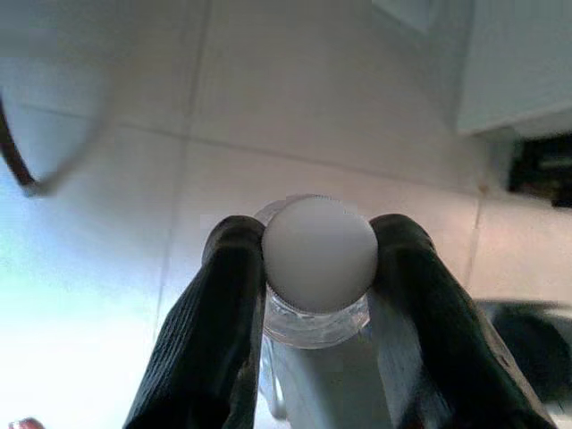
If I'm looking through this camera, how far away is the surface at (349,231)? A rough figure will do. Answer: 9 centimeters
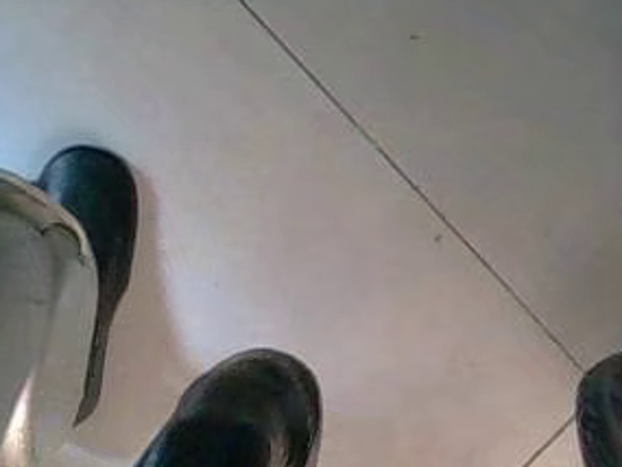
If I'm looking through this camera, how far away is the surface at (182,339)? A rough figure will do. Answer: 63 centimeters
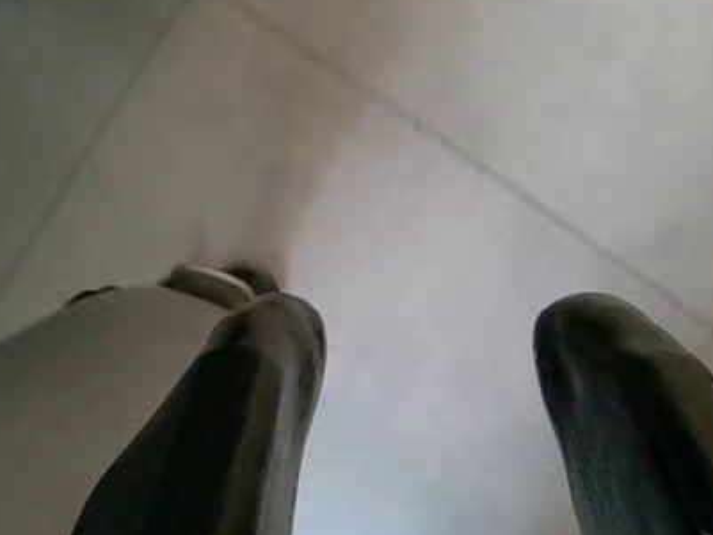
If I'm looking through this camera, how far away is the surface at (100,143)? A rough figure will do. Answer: 62 centimeters
